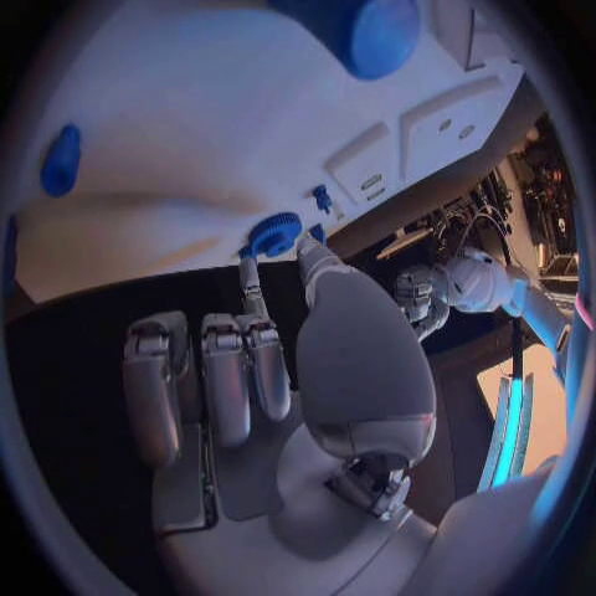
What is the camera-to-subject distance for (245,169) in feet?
0.277

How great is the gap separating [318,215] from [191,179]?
151 mm

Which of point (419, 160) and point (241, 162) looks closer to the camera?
point (241, 162)

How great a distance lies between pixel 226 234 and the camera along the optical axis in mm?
147

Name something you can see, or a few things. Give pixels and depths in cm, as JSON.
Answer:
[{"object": "gear", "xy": [273, 231], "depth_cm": 15.7}]

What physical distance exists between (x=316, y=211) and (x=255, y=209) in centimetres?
8.0

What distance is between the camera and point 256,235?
160 millimetres

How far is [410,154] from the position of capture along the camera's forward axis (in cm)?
11.4

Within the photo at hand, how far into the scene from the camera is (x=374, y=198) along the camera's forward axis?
0.601ft

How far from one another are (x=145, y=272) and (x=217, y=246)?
0.259 feet

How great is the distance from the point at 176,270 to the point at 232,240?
0.070 meters

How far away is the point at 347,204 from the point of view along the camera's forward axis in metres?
0.191

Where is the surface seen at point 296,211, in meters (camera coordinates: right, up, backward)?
(0.003, 0.071, -0.164)

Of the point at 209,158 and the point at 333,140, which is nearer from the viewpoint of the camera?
the point at 209,158

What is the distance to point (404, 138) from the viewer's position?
93mm

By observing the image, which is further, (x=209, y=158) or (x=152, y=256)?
(x=152, y=256)

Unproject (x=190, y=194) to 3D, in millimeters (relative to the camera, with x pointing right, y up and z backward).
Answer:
(-60, 49, -81)

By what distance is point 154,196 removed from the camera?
6.5 centimetres
